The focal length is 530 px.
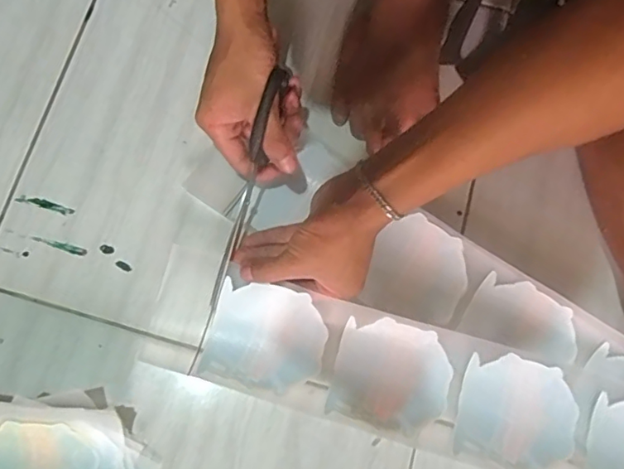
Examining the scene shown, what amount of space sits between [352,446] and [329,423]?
2.6cm

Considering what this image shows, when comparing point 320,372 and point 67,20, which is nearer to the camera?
point 320,372

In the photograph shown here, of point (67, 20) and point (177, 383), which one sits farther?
point (67, 20)

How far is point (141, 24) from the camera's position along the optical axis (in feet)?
1.68

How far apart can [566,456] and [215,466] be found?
0.936 feet

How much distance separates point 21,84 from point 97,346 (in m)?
0.26

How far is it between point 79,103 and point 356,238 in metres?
0.30

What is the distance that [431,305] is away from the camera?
18.34 inches

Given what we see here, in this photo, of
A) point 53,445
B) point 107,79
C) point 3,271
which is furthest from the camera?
point 107,79

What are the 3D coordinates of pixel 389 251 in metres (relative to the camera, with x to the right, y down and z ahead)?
(0.068, 0.015, 0.470)

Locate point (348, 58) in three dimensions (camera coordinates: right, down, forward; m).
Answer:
(0.033, -0.163, 0.493)

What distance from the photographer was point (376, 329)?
0.44m

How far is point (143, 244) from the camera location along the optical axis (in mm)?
460

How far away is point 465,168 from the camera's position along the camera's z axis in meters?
0.35

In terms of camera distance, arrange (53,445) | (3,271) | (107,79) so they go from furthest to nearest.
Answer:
(107,79)
(3,271)
(53,445)

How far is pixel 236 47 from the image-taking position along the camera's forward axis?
0.39m

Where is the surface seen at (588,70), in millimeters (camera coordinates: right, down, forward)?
(151, -90, 298)

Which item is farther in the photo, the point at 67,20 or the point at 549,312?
the point at 67,20

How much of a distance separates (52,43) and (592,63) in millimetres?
463

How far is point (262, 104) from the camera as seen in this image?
0.39m

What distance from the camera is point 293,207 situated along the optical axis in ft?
1.56

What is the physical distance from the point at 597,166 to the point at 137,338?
1.345 ft

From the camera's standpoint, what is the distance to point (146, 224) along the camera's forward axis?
1.522 feet
